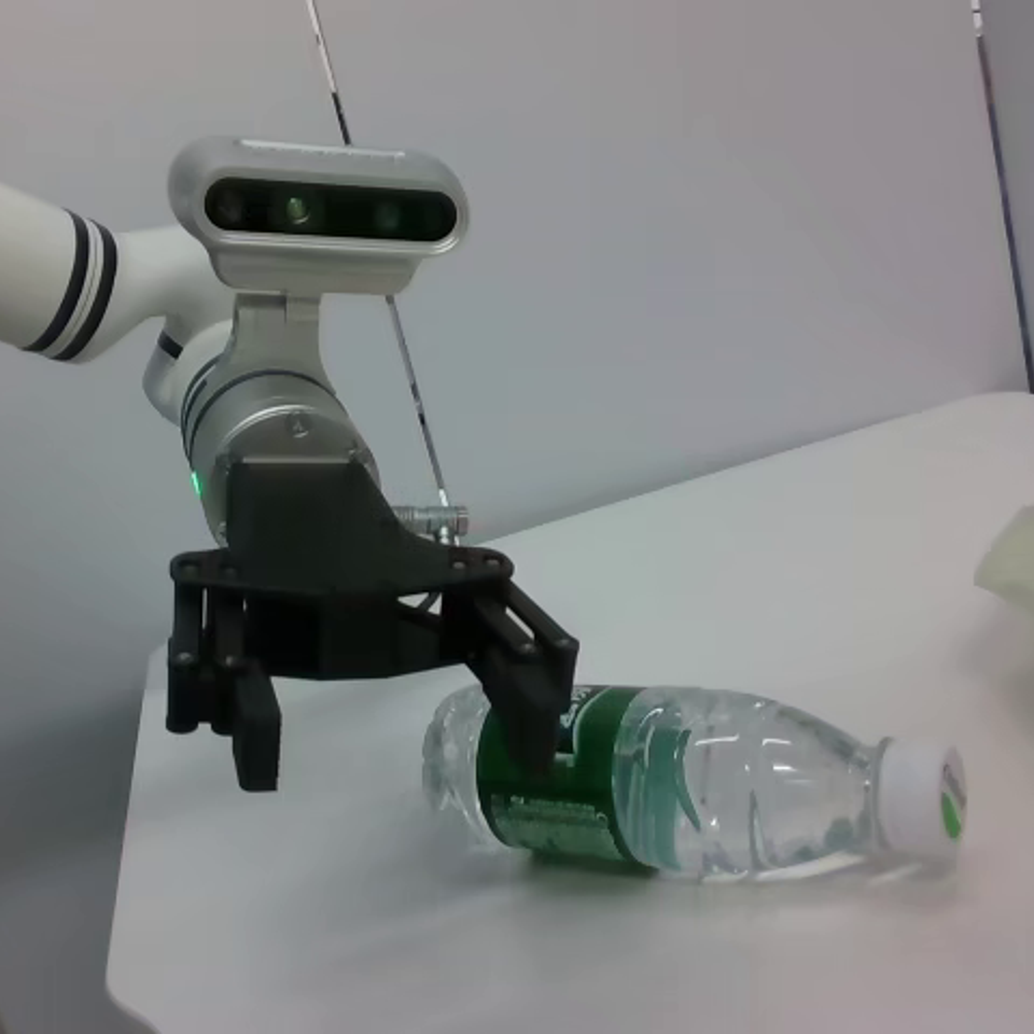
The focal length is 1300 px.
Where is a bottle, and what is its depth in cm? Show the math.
Location: (694, 785)
Endpoints: (423, 766), (965, 802)
Apparent span = sqrt((965 - 423)**2 + (802 - 766)**2) = 543 px
Real span ~ 18.1 cm
Distance from the camera = focal length * real span / apparent span = 1300 * 18.1 / 543 = 43.3 cm
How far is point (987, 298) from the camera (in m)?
0.864
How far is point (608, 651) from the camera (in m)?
0.633
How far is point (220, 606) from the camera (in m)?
0.362
